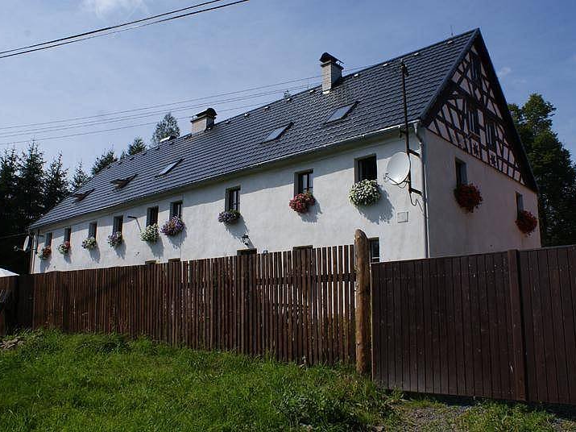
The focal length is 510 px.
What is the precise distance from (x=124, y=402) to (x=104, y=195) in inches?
767

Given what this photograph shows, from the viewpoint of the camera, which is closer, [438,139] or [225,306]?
[225,306]

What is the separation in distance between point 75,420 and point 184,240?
507 inches

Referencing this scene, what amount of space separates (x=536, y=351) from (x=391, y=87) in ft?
36.4

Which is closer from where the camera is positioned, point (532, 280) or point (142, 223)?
point (532, 280)

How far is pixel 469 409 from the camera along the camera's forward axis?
5795mm

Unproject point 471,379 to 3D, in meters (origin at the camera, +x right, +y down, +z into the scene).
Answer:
(2.15, 1.92, 6.02)

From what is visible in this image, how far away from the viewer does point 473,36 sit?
1577 cm

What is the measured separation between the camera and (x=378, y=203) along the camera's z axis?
42.2 feet

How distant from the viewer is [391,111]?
13.7 meters

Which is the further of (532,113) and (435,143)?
(532,113)

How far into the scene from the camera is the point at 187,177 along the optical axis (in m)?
19.0

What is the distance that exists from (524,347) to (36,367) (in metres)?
7.45

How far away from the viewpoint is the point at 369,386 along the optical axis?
6528mm

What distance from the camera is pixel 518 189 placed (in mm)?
18682

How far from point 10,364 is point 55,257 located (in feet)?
61.5

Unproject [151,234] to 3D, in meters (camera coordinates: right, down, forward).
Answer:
(-5.32, 0.70, 19.59)

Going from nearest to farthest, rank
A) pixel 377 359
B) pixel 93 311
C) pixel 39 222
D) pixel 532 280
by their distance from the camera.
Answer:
pixel 532 280, pixel 377 359, pixel 93 311, pixel 39 222

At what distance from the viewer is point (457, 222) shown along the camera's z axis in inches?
532

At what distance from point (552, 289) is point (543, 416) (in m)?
1.32

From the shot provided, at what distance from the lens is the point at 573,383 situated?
17.5ft

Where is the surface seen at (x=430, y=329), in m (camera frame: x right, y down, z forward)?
(1.79, 1.43, 6.44)

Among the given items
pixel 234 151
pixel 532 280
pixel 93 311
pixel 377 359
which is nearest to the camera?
pixel 532 280
